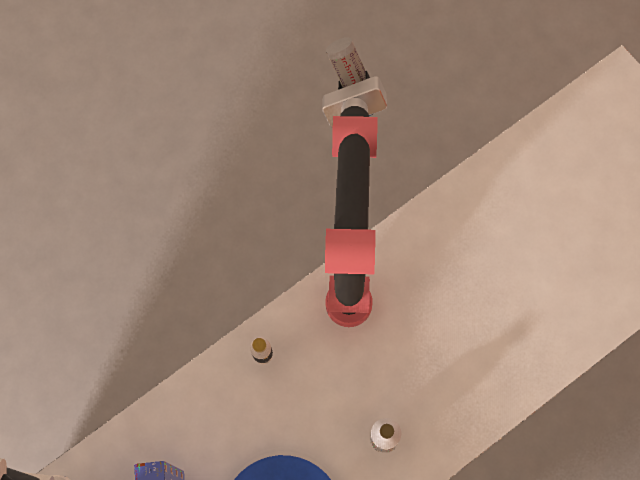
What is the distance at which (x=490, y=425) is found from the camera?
241.7 centimetres

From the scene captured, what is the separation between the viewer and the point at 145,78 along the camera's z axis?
3414 millimetres

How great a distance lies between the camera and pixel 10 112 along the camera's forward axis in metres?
3.392

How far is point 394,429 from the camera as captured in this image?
2.292 metres

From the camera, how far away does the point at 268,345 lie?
238.3 centimetres

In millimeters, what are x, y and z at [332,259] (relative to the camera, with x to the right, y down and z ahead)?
(22, 34, 1924)

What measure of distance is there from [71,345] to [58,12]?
1075 millimetres

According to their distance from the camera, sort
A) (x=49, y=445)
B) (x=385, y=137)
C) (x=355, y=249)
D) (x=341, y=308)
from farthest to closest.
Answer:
(x=385, y=137) → (x=49, y=445) → (x=341, y=308) → (x=355, y=249)

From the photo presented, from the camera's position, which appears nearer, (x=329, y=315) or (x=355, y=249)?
(x=355, y=249)

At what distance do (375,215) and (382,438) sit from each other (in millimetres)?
1105

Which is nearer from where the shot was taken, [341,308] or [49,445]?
[341,308]

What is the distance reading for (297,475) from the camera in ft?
7.828

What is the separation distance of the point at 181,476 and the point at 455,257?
0.785 m

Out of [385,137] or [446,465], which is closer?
[446,465]

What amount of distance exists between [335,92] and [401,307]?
1.715 feet

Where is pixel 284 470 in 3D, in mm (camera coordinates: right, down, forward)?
(-77, 501, 2388)

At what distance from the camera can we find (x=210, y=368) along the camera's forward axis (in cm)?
246.4

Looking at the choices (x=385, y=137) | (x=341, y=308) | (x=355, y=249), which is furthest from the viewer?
(x=385, y=137)

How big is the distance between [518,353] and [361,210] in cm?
66.6

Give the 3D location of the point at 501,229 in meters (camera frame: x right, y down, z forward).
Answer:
(0.420, -0.024, 2.539)

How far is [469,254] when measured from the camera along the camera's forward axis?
8.281ft

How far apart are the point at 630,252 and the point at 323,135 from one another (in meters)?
1.143

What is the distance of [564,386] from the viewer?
243.7cm
